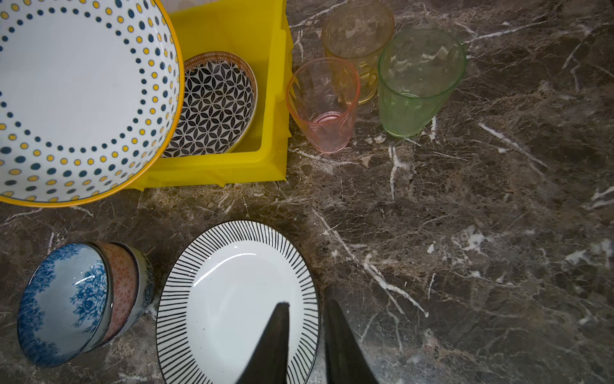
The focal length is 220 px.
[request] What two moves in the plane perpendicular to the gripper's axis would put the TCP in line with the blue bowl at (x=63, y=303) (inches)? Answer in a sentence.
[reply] It's 12 inches left and 6 inches down in the gripper's frame.
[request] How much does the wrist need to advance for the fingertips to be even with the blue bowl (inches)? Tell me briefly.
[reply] Close to 5 inches.
